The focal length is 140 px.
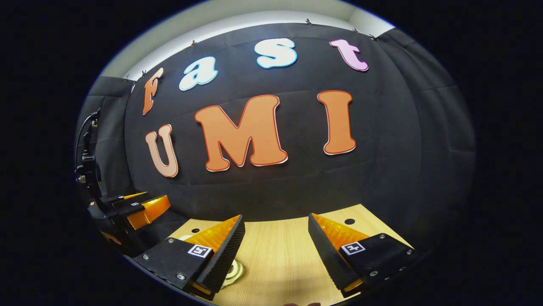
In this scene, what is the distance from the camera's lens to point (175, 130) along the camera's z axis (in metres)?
0.528

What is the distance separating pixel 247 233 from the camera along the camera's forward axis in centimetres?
59.3

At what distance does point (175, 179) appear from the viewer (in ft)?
1.962

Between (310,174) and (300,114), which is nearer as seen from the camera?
(300,114)

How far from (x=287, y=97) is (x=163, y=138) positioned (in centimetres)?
64.6

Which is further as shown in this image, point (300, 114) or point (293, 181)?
point (293, 181)

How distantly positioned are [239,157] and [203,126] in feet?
0.727

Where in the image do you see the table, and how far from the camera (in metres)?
(275, 259), 0.394 metres

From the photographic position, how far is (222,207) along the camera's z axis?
64.4cm

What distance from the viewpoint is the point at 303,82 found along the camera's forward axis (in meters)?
0.476

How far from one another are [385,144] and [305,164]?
47.4 cm

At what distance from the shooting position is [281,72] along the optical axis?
46.8 centimetres

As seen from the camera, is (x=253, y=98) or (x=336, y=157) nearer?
(x=253, y=98)

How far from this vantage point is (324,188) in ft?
1.950

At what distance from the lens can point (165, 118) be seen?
0.507 m

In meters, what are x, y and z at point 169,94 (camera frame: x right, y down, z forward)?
(-0.538, -0.373, 0.482)

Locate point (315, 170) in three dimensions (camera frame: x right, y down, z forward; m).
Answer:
(0.187, 0.063, 0.566)

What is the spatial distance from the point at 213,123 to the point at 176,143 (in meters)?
0.239
